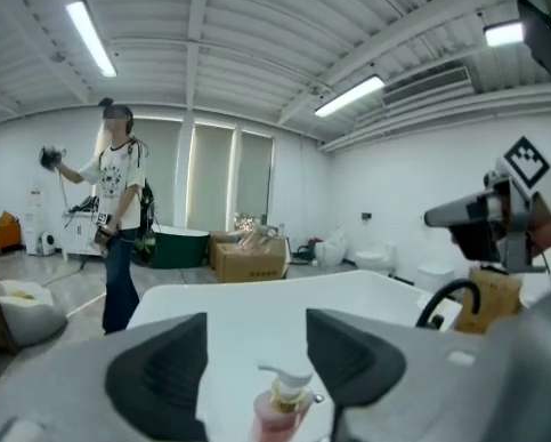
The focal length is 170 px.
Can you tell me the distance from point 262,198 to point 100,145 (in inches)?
126.71

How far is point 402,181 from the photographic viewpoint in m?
2.585

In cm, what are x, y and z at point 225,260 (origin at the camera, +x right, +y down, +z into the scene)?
(-52.1, 42.2, 172.2)

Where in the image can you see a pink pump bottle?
(278, 416)

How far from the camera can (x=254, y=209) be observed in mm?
3403

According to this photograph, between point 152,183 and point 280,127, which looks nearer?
point 152,183

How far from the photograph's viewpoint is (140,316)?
44.1cm

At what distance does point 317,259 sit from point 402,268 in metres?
1.465

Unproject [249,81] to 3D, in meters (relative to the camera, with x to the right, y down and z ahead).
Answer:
(-0.327, -2.072, 2.144)

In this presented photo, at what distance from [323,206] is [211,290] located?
360.1 cm

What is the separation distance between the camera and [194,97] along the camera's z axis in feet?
7.657

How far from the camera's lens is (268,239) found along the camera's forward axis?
1994mm

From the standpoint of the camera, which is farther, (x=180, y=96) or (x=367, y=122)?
(x=367, y=122)

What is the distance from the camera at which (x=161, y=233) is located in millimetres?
2004

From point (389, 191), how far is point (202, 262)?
11.129 ft

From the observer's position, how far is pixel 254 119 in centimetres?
290.9

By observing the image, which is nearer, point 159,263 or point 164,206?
point 159,263

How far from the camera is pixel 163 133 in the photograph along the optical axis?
2.451 metres
